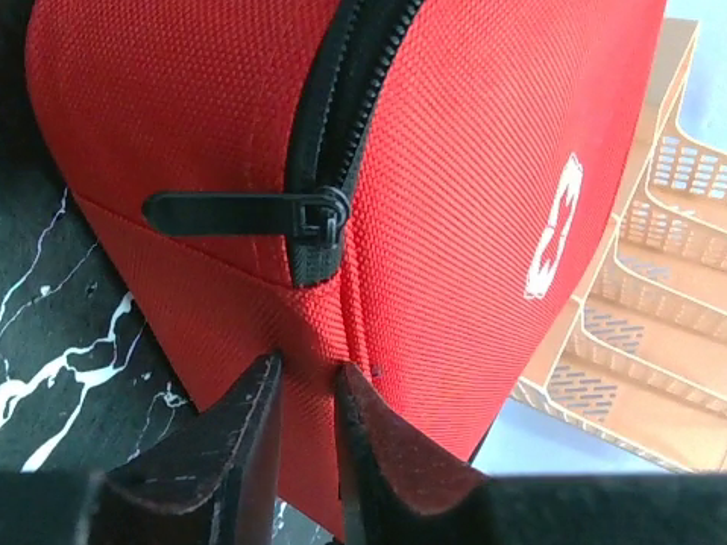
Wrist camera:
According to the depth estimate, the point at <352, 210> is 0.117 m from the camera.
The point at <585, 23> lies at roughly 0.176 m from the camera.
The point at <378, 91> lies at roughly 0.107 m from the camera.
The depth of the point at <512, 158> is 0.165 m.
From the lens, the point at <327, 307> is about 0.127 m away.
